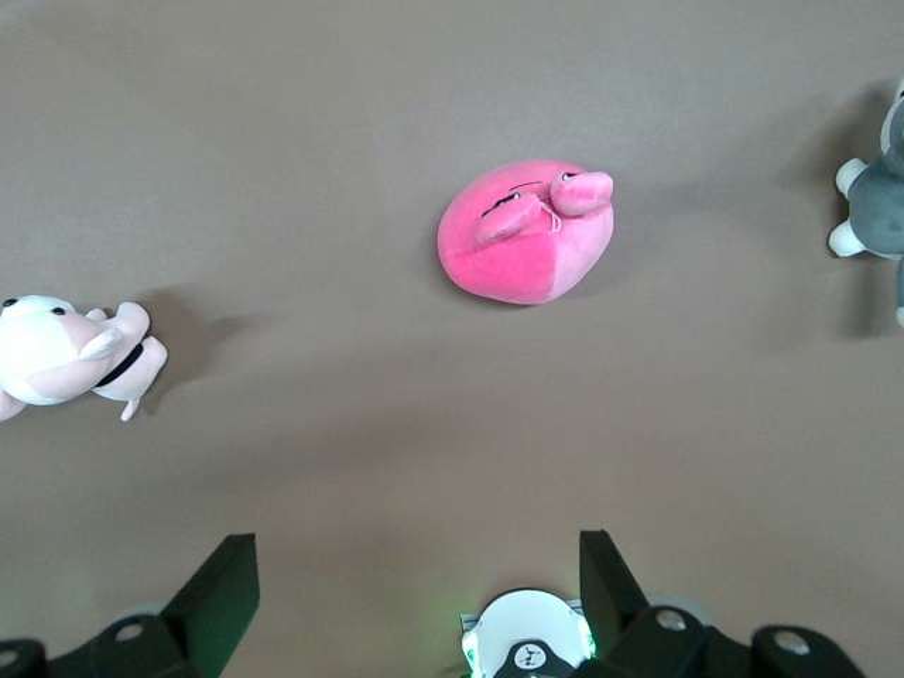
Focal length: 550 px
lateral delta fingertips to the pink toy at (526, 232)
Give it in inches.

3.2 inches right

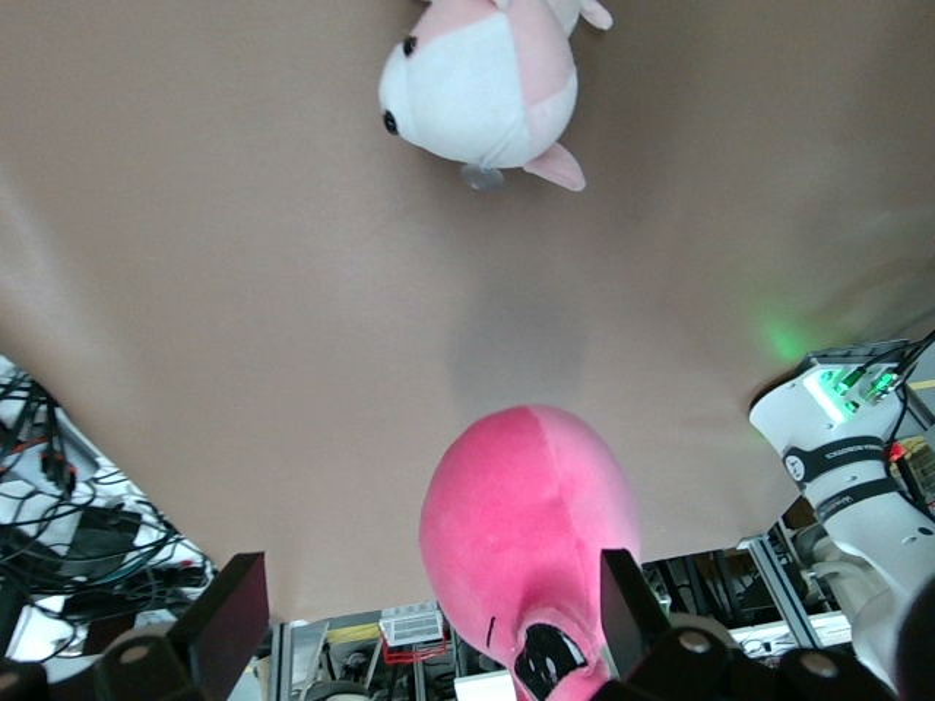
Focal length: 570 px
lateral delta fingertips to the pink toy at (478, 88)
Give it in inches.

0.6 inches right

